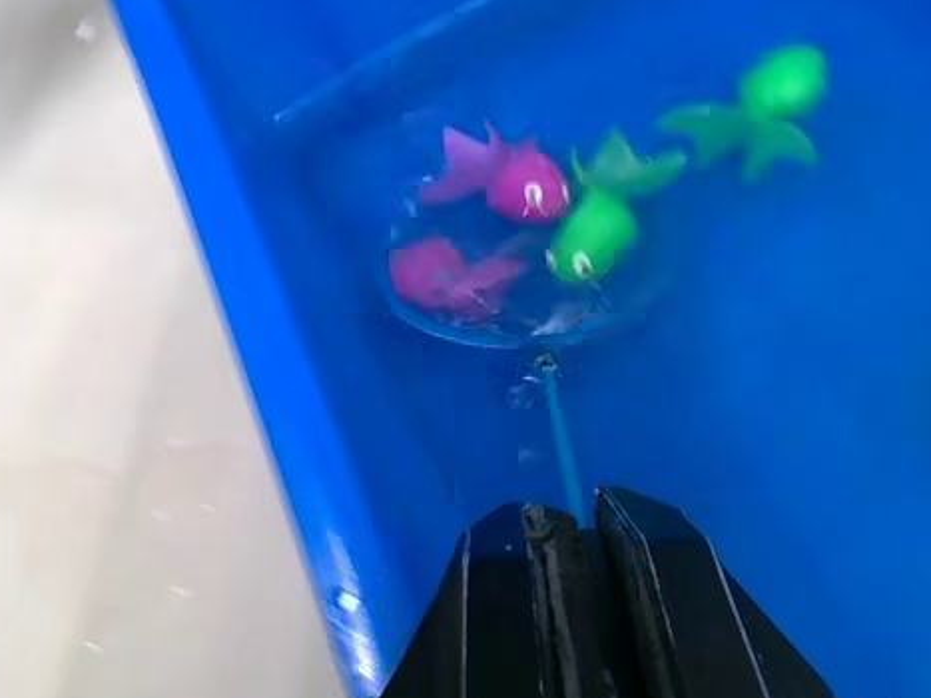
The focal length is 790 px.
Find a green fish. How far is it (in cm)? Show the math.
Position in the image: (786, 84)
Edges: (699, 162), (826, 87)
Span in the image = √((826 - 699)² + (162 - 87)²) = 147 px
Physical span ≈ 3.3 cm
Distance from the camera = focal length × physical span / span in the image = 790 × 3.3 / 147 = 17.7 cm
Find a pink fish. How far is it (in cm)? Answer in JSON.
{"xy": [525, 184], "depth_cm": 18.0}
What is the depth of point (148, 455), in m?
0.218
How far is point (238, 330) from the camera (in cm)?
12.5
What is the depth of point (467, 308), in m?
0.172
